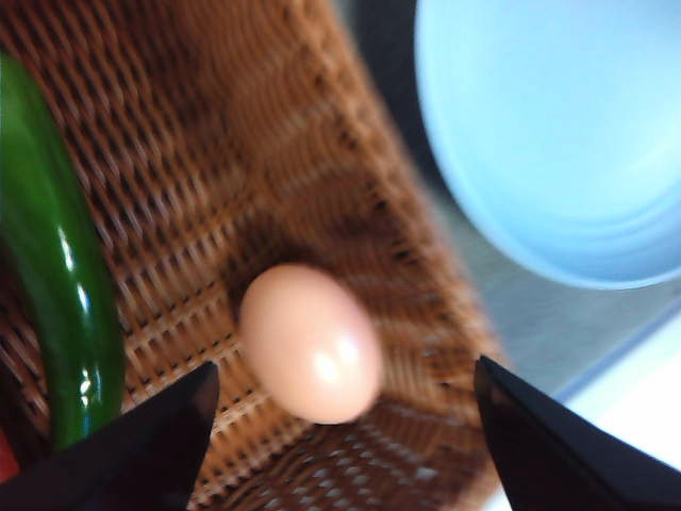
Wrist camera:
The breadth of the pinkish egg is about 60 mm.
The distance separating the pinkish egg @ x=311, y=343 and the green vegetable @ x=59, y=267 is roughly 78 mm.
